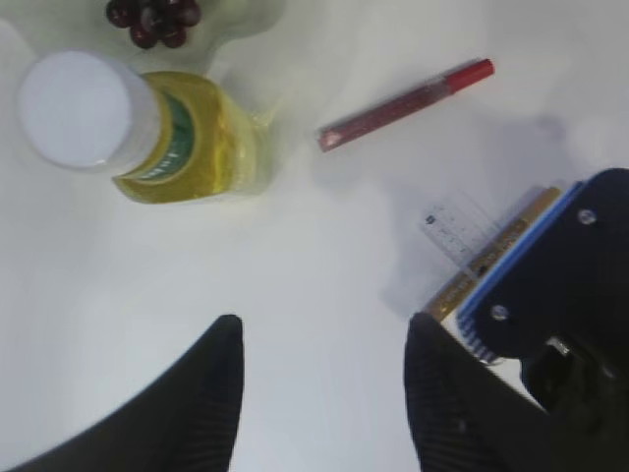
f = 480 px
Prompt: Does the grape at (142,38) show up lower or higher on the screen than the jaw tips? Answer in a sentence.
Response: The grape at (142,38) is higher in the 2D image.

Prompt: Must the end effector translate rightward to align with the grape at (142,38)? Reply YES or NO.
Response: NO

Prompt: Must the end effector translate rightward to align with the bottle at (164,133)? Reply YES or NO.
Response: NO

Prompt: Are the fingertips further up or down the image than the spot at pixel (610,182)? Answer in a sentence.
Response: The fingertips are further down in the image.

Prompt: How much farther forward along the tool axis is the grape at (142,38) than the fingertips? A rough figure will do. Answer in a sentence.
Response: To be level with the grape at (142,38), the gripper must still advance 10 inches.

